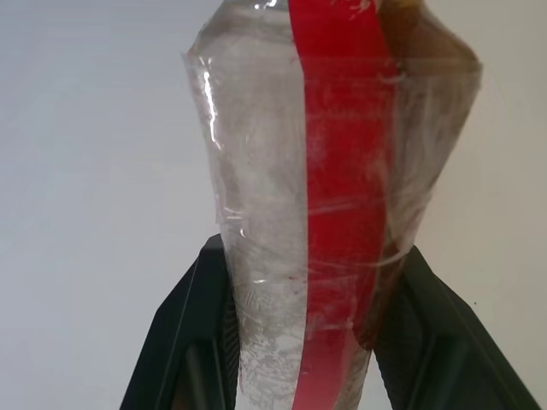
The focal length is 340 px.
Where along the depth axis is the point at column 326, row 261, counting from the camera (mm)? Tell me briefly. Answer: From the lens, the point at column 326, row 261 is about 63mm away.
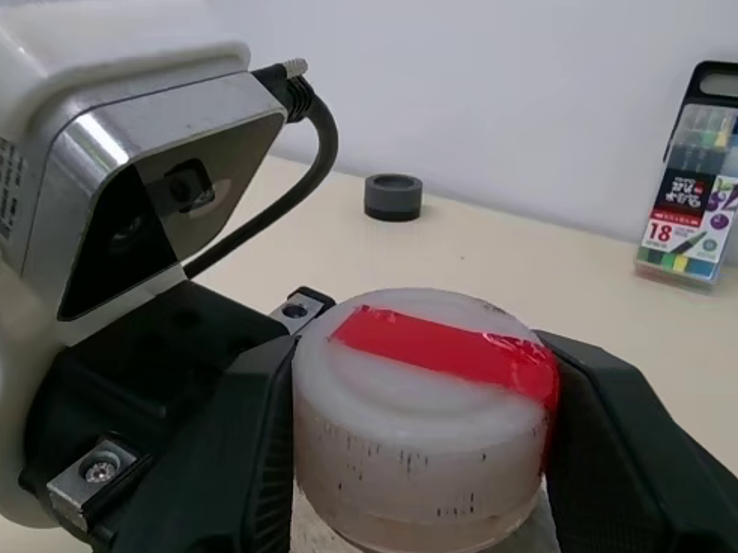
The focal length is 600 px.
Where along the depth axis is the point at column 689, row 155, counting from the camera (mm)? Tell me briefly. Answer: From the lens, the point at column 689, row 155 is about 509mm away.
